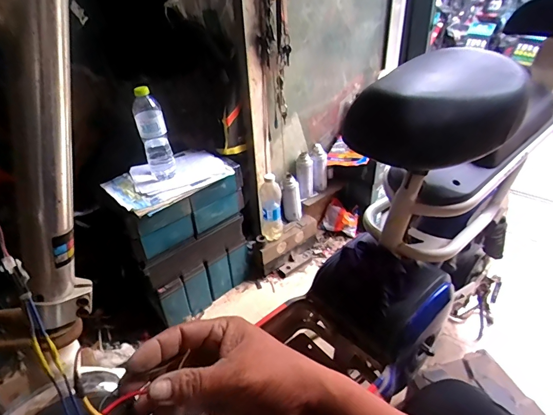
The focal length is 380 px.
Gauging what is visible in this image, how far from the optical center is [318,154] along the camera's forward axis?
1.322m

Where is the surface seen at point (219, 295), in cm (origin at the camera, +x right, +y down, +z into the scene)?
(-17.8, 27.5, 119.7)

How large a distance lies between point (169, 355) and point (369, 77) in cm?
133.9

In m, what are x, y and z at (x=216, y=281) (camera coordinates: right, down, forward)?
(-0.184, 0.227, 1.171)

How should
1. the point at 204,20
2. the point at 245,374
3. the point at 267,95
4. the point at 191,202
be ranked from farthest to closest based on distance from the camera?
1. the point at 204,20
2. the point at 267,95
3. the point at 191,202
4. the point at 245,374

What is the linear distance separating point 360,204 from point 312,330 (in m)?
0.810

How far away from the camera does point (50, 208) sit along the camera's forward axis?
27.5 centimetres

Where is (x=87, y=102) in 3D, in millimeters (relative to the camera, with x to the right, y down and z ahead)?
(-530, -293, 1073)

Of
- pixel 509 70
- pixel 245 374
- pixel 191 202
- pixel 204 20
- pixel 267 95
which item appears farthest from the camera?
pixel 204 20

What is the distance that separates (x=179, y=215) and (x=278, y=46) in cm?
51.5

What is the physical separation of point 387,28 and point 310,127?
47.4 cm

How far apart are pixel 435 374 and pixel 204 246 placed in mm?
656

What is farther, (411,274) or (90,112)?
(90,112)

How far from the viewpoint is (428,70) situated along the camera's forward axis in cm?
66.5

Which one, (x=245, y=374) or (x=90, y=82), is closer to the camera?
(x=245, y=374)

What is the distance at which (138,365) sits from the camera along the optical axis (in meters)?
0.290

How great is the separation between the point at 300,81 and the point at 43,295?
104.9 cm

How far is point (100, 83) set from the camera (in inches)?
41.31

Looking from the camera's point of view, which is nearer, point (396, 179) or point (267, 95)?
point (396, 179)

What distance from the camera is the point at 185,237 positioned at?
1.018 meters

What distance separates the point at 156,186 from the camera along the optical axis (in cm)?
94.4

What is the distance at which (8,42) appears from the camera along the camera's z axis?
227 mm

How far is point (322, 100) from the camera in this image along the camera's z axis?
132.1 cm
